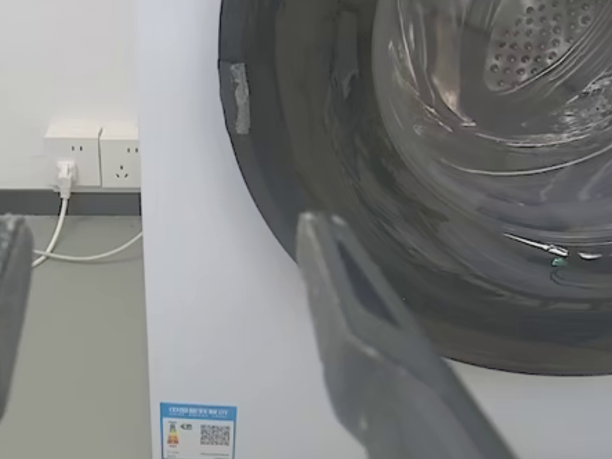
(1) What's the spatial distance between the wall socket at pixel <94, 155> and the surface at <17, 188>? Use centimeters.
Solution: The distance is about 17.0cm.
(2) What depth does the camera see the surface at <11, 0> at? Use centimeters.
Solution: Looks like 96.3cm.
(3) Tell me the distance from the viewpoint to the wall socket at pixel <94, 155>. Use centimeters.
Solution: Maybe 110.9cm.
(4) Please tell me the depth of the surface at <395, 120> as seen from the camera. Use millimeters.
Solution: It's 476mm away.
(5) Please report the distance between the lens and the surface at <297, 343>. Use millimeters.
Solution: Somewhere near 569mm.
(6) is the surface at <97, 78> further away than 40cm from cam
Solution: Yes.
